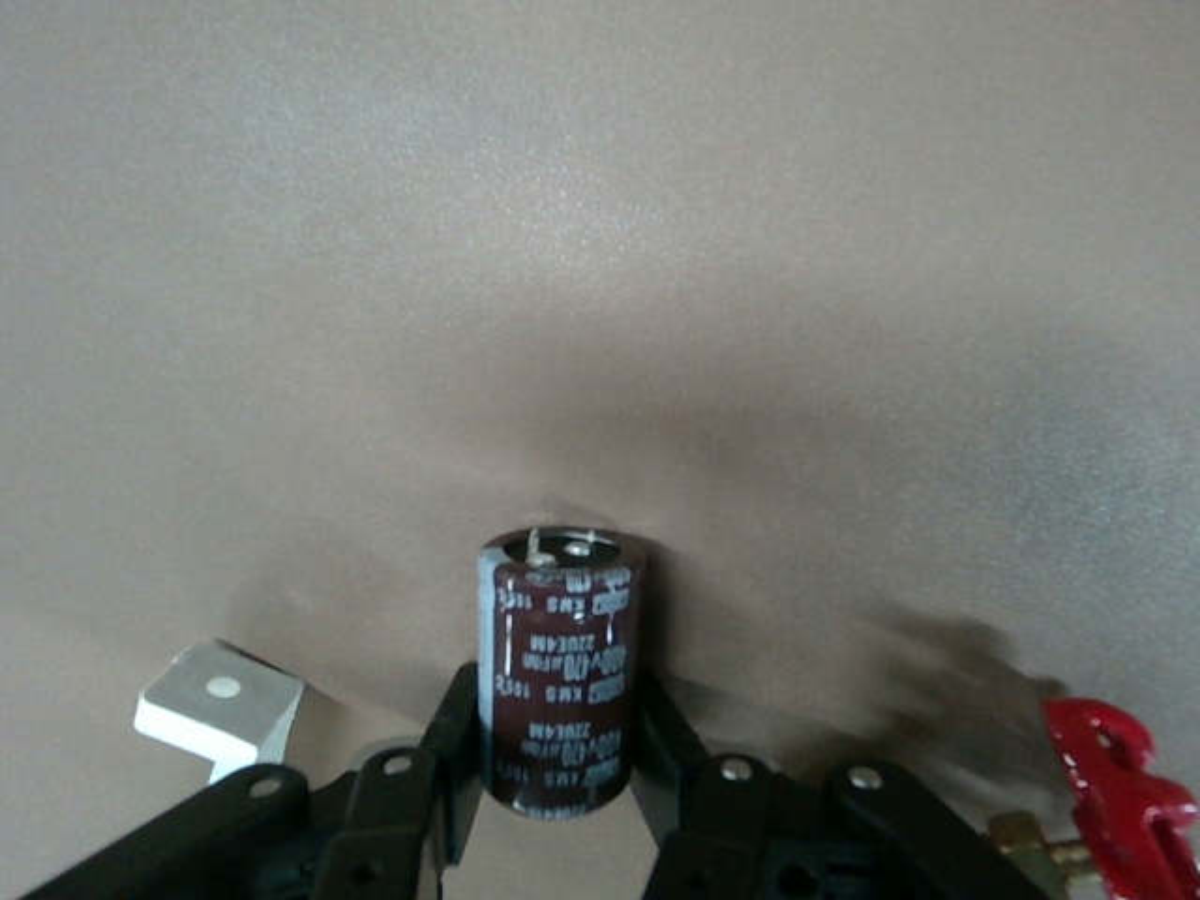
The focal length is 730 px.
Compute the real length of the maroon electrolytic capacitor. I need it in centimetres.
Approximately 5.2 centimetres
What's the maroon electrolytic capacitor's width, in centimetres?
Approximately 2.8 centimetres
